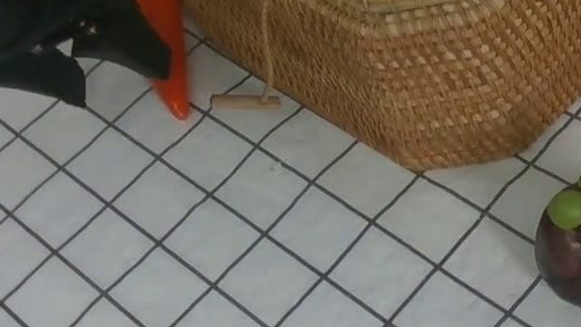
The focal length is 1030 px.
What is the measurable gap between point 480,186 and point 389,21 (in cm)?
11.8

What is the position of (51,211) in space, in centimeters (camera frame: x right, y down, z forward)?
(-13.9, 2.9, 64.1)

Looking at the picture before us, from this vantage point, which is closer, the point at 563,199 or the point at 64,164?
the point at 563,199

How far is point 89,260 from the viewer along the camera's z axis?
1.994ft

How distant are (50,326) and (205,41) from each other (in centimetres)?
21.0

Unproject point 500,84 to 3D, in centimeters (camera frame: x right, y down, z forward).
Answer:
(10.4, -4.0, 50.7)

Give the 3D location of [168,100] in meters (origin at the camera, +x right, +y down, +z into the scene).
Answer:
(-0.072, -0.038, 0.643)

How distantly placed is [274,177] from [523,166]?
0.476 ft

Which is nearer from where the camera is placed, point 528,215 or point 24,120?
point 528,215

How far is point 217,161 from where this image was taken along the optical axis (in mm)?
623

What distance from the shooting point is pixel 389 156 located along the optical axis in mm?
572

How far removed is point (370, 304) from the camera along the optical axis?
1.733ft

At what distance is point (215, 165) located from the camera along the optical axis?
62.1cm

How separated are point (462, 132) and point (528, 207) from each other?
53 millimetres

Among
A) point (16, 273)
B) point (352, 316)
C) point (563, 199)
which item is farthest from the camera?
point (16, 273)

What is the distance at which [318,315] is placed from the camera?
535mm

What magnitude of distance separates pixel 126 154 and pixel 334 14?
8.04 inches

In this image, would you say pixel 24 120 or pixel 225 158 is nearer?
pixel 225 158

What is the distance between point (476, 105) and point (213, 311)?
17.8 cm

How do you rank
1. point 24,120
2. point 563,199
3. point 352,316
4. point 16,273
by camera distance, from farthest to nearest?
point 24,120 → point 16,273 → point 352,316 → point 563,199

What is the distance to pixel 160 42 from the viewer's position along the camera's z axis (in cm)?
62.2

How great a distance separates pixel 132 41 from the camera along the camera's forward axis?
592mm

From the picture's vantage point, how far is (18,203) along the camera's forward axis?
25.74 inches
